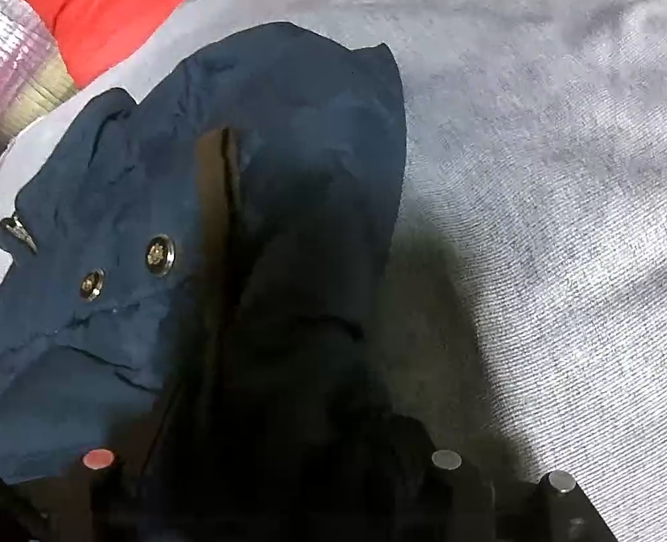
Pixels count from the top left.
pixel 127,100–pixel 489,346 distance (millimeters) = 305
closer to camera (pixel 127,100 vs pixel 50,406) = pixel 50,406
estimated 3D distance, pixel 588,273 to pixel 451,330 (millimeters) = 46
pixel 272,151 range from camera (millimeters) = 126
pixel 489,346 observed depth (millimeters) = 112
